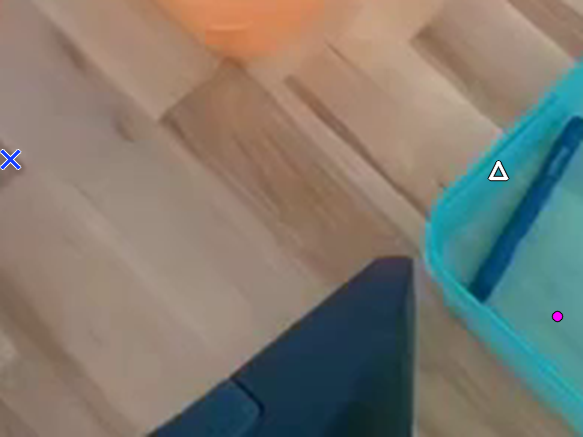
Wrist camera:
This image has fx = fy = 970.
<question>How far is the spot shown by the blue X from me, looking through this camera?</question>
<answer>373 mm</answer>
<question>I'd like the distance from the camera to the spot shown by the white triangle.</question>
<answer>337 mm</answer>
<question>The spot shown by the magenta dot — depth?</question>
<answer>353 mm</answer>
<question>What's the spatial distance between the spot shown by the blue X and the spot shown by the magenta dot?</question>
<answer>210 mm</answer>
